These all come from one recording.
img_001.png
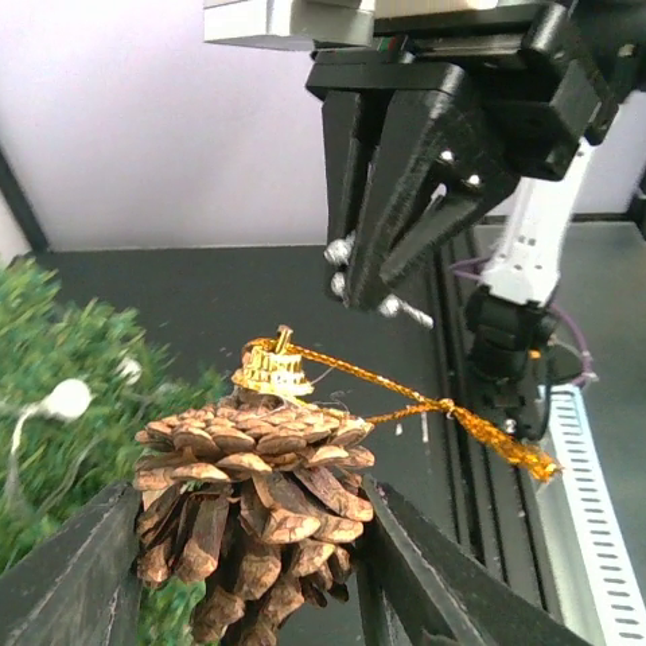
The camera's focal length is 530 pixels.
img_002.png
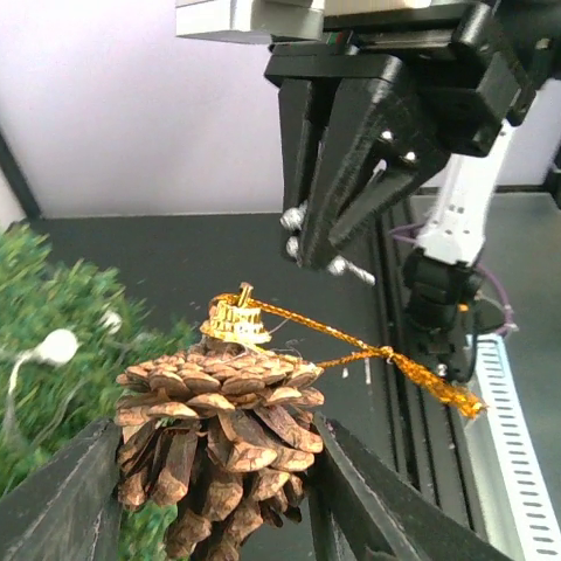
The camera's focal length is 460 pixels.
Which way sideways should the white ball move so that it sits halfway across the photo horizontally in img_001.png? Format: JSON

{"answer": "right"}

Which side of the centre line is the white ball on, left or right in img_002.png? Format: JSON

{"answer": "left"}

